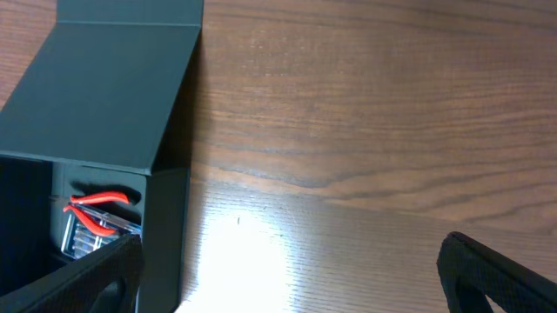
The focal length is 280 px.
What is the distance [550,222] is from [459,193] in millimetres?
86

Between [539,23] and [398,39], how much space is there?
0.126 m

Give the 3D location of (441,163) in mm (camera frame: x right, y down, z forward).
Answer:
(171, 8, 289)

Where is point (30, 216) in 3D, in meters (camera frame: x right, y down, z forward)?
(-0.308, 0.077, 0.351)

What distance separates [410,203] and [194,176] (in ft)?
0.805

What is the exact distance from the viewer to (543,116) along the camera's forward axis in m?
0.270

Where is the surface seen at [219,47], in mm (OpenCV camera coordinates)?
(-65, -124, 325)

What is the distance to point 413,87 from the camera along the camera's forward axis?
29.0cm

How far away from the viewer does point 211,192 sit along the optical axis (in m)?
0.338

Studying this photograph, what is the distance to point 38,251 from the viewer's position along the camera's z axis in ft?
1.198

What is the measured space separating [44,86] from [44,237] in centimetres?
20.0

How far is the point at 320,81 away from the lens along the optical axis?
0.307 meters

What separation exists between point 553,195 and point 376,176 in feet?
0.544

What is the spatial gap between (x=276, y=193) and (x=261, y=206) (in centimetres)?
2.4

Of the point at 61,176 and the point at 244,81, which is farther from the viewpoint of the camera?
the point at 61,176

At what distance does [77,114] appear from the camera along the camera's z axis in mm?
299

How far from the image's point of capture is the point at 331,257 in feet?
1.037

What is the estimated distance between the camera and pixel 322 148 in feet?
1.020

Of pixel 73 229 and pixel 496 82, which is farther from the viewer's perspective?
pixel 73 229

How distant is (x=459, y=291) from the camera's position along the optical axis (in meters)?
0.072
